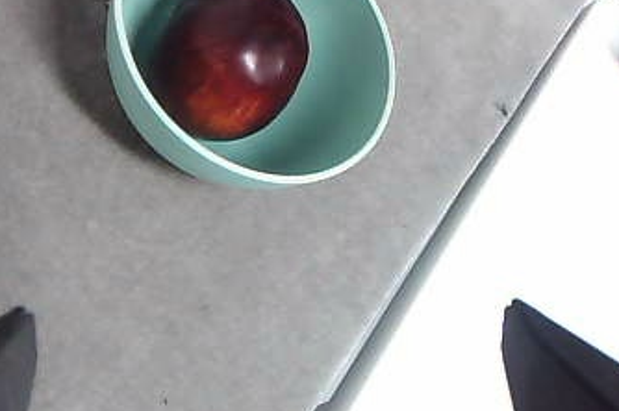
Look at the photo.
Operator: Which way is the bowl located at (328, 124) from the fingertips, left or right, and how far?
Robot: Right by 2.3 centimetres.
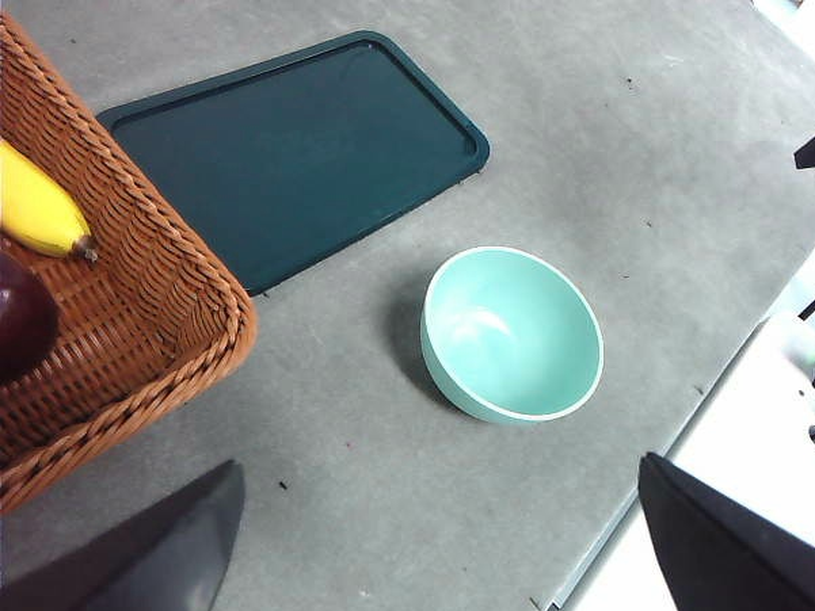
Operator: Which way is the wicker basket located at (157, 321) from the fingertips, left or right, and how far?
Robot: Left by 16.0 centimetres.
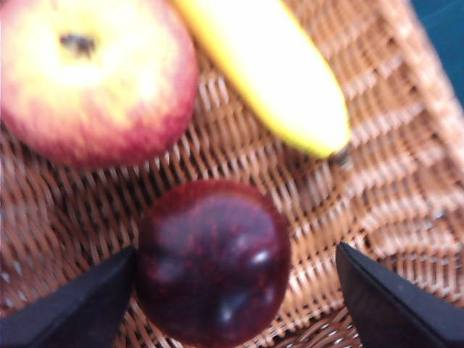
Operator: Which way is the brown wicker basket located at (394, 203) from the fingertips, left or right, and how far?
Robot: Right by 7.1 centimetres.
